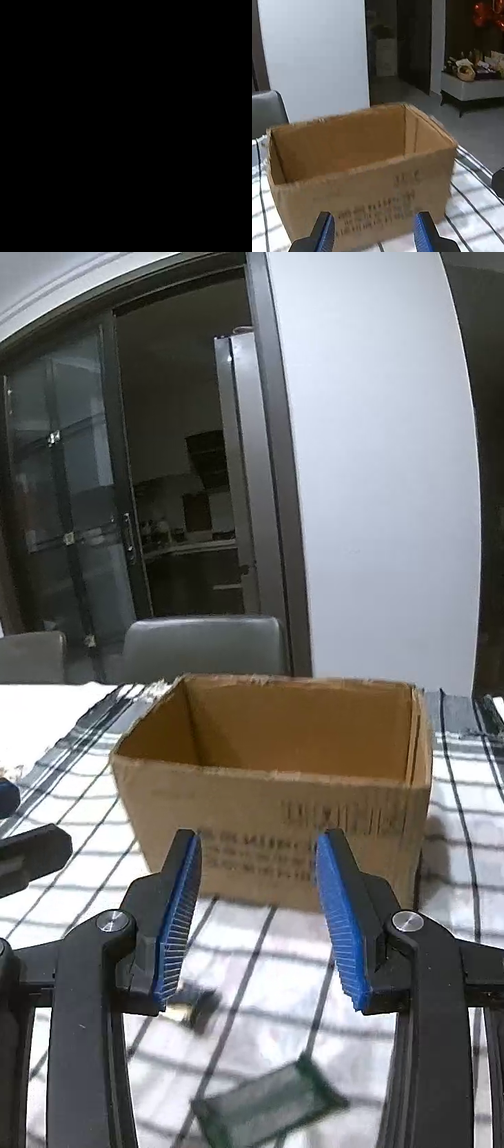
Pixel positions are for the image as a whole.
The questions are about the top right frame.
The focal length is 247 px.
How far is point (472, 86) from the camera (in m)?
2.169
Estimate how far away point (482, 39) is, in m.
2.312
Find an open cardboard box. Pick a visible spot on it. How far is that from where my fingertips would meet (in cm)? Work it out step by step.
Where the fingertips would meet: pixel (373, 220), depth ≈ 13.1 cm
Open cardboard box: pixel (361, 172), depth ≈ 26.0 cm
Forward = object depth − fingertip depth = 26.0 − 13.1 = 12.9 cm
Right of the fingertips ≈ -1.3 cm
Down from the fingertips ≈ -1.7 cm
Straight-line distance = √(forward² + right² + down²) = √(12.9² + (-1.3)² + (-1.7)²) = 13.1 cm
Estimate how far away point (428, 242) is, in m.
0.092
